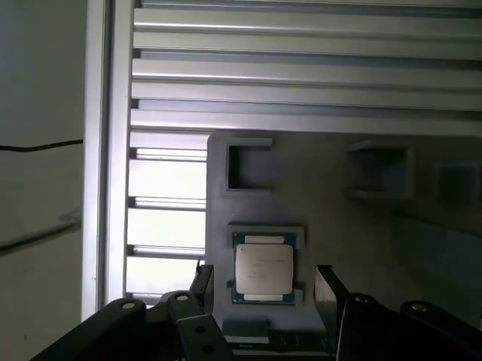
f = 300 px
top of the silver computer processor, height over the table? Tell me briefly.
It reaches 1.8 cm.

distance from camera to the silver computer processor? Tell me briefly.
Its depth is about 22.0 cm.

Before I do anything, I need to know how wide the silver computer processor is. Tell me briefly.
Maybe 4.2 cm.

